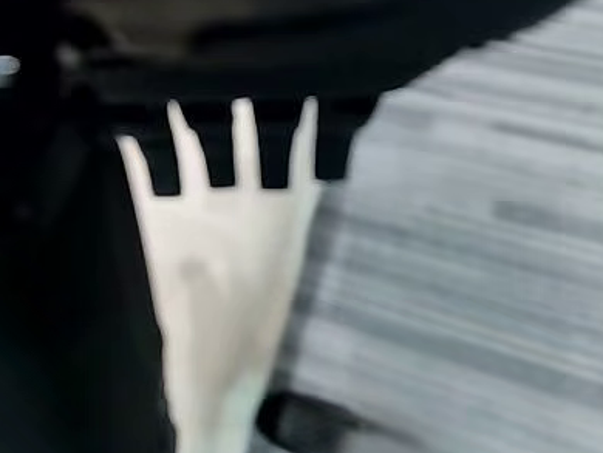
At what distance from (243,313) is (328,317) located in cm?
34.2

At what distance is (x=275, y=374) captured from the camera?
0.604 m

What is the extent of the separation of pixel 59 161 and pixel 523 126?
2.348 ft

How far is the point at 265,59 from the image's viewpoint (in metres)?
0.060

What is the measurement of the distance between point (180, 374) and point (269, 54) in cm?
22.5

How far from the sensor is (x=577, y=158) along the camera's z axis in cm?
65.6

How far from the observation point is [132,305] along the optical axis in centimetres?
8.1

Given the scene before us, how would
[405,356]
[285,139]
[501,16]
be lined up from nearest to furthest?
[501,16]
[285,139]
[405,356]

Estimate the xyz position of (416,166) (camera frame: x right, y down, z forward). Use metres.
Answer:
(0.163, -0.087, 0.670)

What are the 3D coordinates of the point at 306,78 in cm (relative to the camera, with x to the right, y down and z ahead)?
(0.1, -2.2, 6.6)

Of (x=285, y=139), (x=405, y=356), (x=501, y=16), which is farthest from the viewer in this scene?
(x=405, y=356)

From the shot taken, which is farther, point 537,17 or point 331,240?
point 331,240

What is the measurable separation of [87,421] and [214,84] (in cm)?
5.7

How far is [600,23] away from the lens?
708 mm

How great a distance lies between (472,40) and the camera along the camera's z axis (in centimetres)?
6.2

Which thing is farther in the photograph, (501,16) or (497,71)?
(497,71)

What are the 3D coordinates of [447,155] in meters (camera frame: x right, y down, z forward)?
(0.206, -0.102, 0.671)

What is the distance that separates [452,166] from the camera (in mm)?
667

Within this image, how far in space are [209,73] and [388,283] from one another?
0.587m

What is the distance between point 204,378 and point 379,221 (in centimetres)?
42.6

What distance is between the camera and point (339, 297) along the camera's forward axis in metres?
0.627

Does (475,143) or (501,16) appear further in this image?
(475,143)

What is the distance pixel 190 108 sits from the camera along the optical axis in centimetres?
9.3
